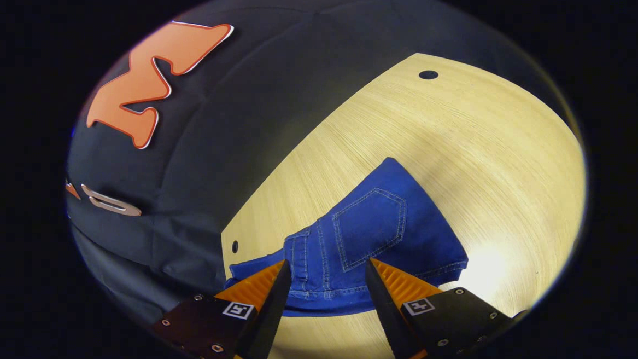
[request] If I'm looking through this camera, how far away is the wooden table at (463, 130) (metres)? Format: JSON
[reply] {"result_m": 0.216}
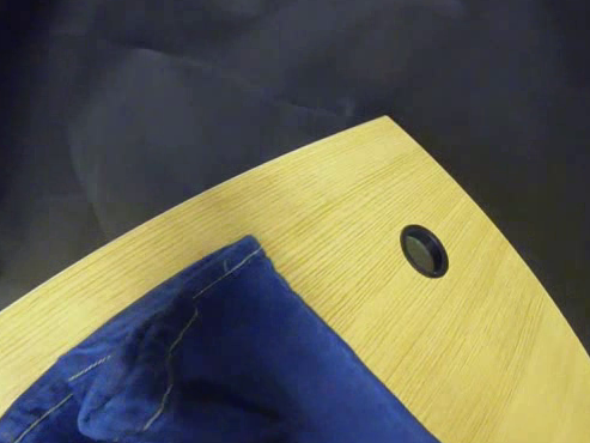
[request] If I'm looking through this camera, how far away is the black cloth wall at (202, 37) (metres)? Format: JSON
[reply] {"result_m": 0.497}
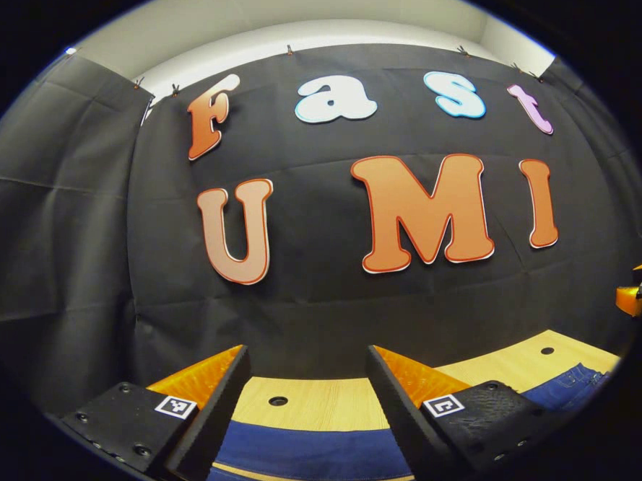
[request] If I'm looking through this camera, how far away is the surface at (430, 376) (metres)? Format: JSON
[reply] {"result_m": 0.095}
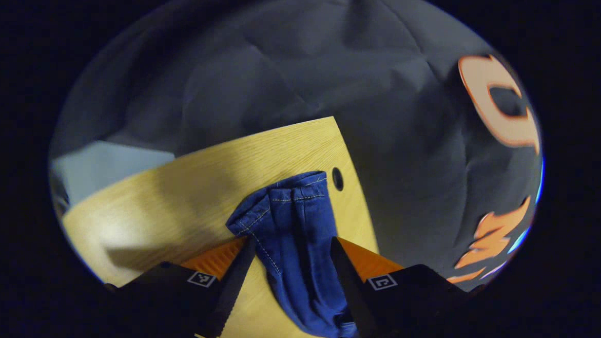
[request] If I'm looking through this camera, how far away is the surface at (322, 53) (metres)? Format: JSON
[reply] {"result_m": 0.318}
